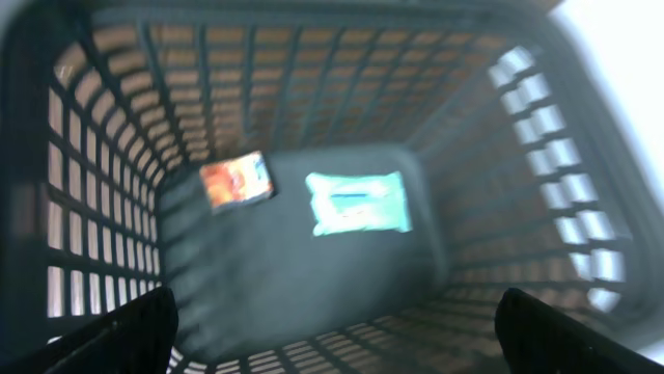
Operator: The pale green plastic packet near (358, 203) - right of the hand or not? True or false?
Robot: True
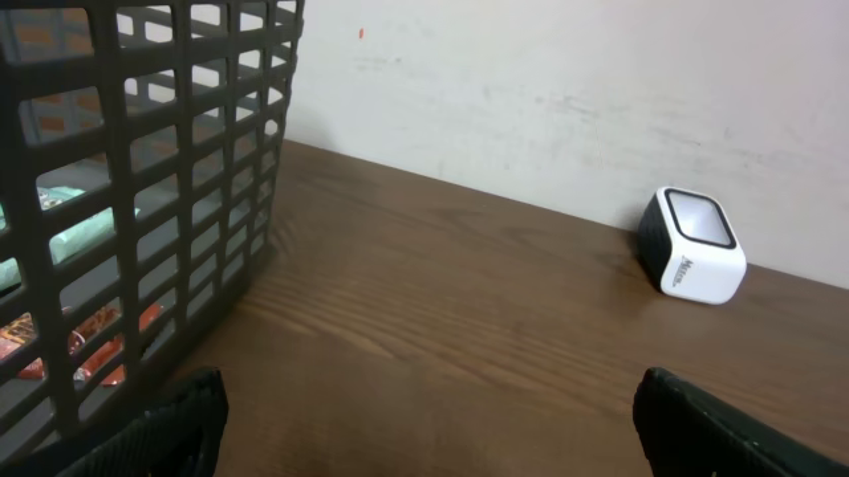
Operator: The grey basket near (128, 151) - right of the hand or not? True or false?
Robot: False
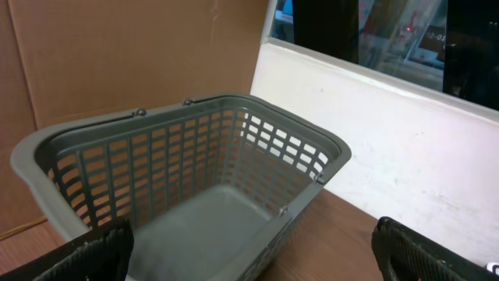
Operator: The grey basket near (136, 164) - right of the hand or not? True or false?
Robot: False
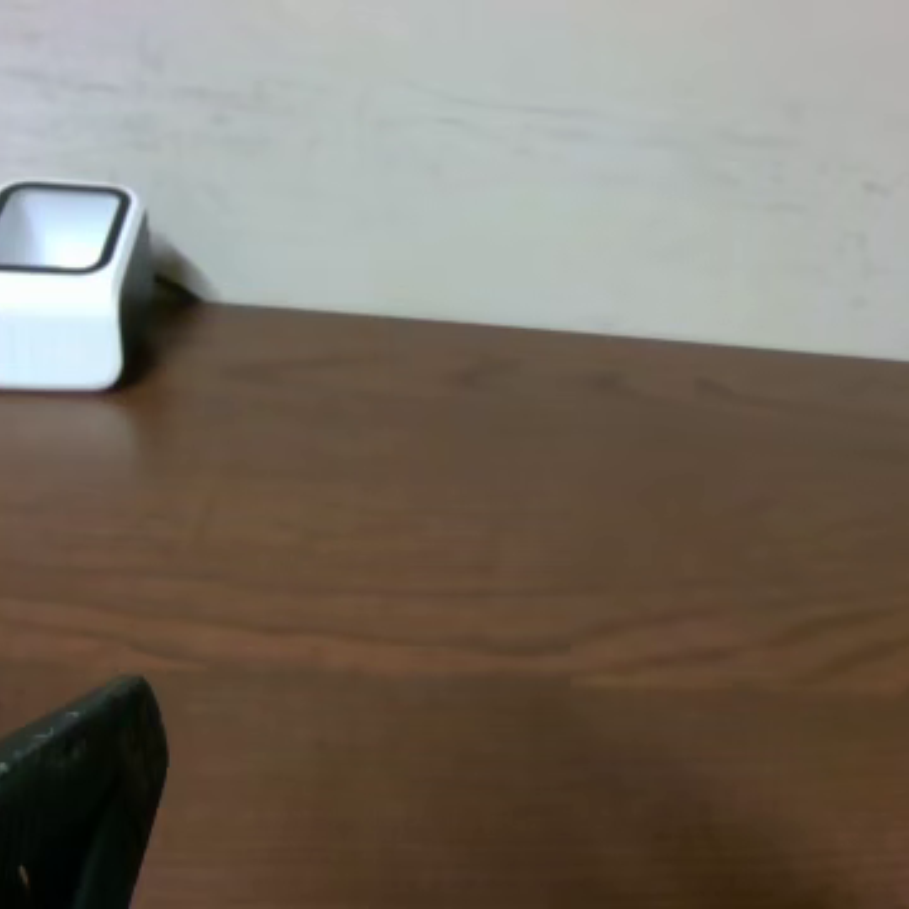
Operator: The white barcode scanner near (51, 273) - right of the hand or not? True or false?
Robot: False
